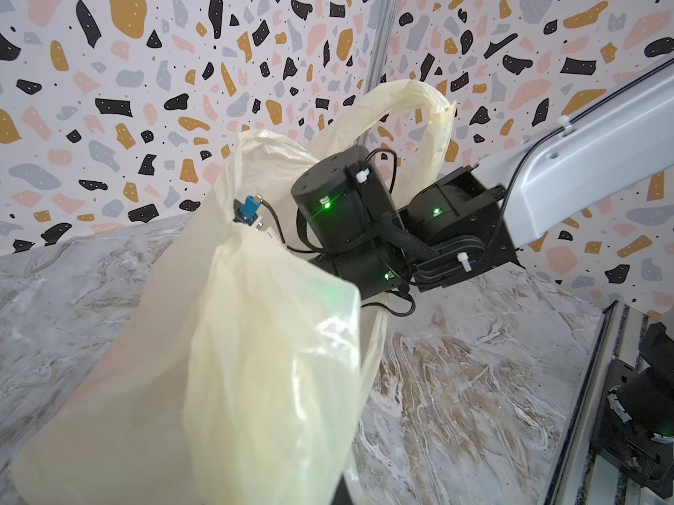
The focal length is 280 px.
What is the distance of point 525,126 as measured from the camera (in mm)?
702

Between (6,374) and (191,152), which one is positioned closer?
(6,374)

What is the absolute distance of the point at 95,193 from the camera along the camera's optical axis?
1.581ft

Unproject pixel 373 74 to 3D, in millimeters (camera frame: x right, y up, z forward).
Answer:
(98, 477, 849)

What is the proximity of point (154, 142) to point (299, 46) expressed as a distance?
383 mm

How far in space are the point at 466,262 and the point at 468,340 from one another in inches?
12.42

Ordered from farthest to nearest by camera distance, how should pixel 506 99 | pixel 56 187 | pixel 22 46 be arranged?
pixel 506 99
pixel 56 187
pixel 22 46

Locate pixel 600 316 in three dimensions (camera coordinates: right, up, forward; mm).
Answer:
(521, -121, 627)

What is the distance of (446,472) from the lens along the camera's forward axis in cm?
31.8

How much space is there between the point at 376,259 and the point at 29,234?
594mm

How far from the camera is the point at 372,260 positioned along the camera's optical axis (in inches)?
9.47

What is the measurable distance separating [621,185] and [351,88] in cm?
74.6

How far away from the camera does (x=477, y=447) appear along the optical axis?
13.75 inches

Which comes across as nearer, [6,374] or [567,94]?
[6,374]

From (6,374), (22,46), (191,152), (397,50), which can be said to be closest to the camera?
(6,374)

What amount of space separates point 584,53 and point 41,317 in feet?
3.331

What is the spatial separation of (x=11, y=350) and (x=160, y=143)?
1.282 feet

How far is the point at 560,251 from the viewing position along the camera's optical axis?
71.7 centimetres

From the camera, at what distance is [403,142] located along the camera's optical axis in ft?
2.882

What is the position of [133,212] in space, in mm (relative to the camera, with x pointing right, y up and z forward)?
(-421, 77, 545)

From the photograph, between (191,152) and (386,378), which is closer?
(386,378)

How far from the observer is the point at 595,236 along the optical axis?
67.4cm

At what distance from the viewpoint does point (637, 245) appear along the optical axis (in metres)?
0.640
